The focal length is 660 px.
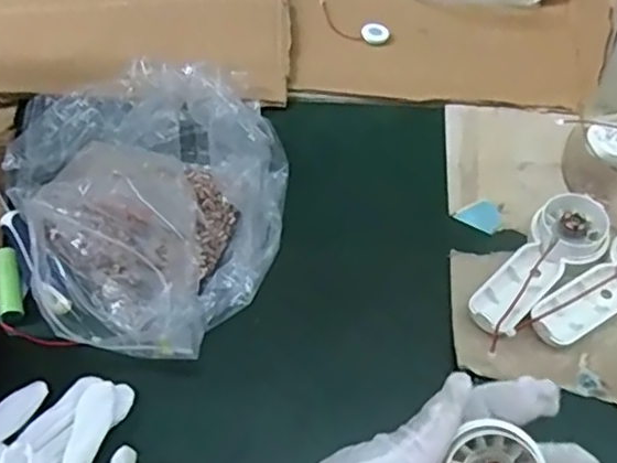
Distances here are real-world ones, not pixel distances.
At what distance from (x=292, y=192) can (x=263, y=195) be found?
0.02m

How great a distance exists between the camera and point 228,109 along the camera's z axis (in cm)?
44.9

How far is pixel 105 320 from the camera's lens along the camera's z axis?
0.40 metres

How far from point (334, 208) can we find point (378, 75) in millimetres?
144

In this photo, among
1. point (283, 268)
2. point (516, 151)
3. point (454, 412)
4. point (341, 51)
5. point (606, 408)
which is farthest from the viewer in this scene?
point (341, 51)

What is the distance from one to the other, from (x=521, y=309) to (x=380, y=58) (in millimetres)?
255

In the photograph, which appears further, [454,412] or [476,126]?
[476,126]

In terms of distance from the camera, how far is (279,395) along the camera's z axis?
0.38 meters

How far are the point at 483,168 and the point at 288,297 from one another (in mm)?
175

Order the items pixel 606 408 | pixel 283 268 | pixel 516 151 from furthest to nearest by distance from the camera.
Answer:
pixel 516 151, pixel 283 268, pixel 606 408

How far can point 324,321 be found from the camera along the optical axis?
403mm

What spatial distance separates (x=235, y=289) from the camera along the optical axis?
0.41 m

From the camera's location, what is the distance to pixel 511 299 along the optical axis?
1.323 ft

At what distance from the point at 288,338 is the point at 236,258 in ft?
0.20

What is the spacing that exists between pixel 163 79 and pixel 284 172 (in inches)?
4.17

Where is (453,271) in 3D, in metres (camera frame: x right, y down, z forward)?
(0.093, 0.026, 0.424)

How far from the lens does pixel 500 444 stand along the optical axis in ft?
0.94

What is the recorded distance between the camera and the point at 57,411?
0.38 metres

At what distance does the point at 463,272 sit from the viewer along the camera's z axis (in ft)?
1.39

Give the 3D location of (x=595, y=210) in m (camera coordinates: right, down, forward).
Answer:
(0.184, -0.014, 0.420)

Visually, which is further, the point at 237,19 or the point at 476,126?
the point at 237,19

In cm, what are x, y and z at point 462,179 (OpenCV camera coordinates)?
(10.9, -3.7, 46.9)

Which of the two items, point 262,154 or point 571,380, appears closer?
point 571,380
